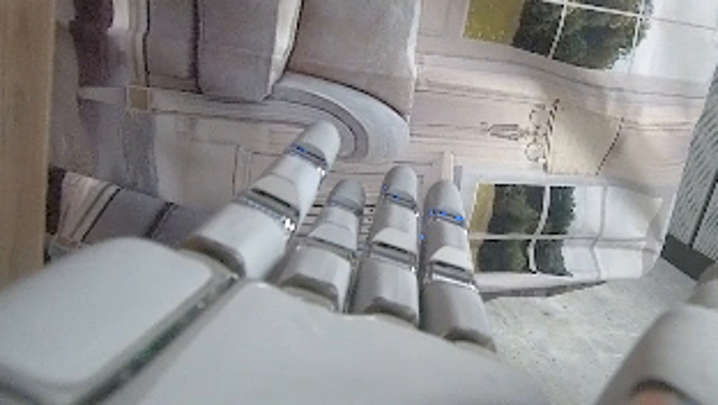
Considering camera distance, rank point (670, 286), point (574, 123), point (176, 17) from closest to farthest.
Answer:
point (176, 17)
point (574, 123)
point (670, 286)

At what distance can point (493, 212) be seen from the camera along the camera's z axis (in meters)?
0.78

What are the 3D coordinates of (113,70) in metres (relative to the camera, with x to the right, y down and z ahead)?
(-0.268, -0.141, 0.669)

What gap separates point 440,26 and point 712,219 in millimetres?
1229

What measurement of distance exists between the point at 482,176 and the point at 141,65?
0.45 metres

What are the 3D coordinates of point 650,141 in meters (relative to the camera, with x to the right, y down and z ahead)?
(0.476, -0.093, 0.755)

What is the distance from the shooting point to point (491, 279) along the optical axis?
79.2 cm

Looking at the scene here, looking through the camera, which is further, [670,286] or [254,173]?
[670,286]

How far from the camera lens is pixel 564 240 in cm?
83.4

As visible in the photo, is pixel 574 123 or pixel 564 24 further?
pixel 574 123

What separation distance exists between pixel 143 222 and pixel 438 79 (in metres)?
0.41

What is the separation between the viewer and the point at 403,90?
28.21 inches

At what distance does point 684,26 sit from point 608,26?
136mm

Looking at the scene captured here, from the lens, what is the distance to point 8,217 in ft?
1.97

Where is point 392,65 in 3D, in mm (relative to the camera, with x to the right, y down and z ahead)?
(51, -174, 710)

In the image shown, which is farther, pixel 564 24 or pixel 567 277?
pixel 567 277

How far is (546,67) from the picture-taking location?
2.357 ft

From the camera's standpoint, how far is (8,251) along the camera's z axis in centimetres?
61.5

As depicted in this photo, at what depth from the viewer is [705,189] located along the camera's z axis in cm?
142.9

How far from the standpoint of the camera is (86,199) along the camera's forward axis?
0.70m

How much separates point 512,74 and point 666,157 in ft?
1.01

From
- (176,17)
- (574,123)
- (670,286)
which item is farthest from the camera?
(670,286)

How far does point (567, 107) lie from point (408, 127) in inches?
10.02
